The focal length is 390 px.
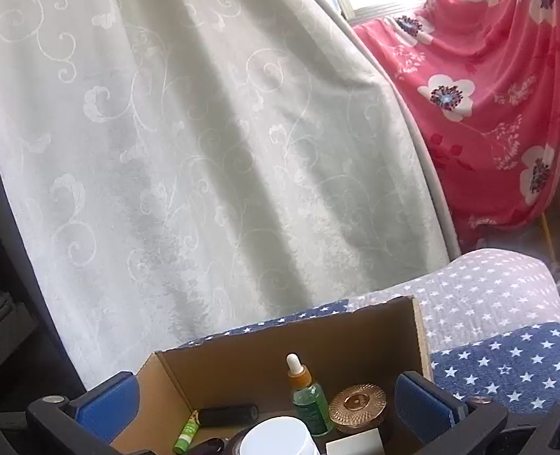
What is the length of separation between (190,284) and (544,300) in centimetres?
62.4

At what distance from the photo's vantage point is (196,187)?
0.976 meters

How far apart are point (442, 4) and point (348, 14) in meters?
0.462

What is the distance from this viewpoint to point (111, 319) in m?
0.602

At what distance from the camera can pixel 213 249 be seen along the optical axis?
94.6cm

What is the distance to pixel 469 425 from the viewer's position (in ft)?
0.223

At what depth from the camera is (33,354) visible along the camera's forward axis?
2.048m

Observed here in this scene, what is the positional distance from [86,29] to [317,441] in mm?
734

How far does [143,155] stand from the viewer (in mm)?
690

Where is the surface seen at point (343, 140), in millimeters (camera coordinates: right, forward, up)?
(184, 1135, 255)

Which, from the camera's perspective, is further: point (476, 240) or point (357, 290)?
point (476, 240)

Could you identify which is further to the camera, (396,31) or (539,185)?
(396,31)

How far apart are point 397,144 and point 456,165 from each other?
14.01 inches

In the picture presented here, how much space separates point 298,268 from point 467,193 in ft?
2.355

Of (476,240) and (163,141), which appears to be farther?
(476,240)

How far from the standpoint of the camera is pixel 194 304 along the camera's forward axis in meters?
0.779

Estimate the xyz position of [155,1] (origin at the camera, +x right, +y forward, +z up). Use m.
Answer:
(-0.307, 0.870, 0.586)

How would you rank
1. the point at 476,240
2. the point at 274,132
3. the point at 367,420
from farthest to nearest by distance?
1. the point at 476,240
2. the point at 274,132
3. the point at 367,420

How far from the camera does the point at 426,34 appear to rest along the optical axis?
55.50 inches

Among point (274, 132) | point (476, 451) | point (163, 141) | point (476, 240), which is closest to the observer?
point (476, 451)

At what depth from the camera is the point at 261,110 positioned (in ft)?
3.475

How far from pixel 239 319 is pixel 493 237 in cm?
101.0

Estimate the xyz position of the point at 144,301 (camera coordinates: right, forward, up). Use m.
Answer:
(-0.249, 0.699, -0.133)
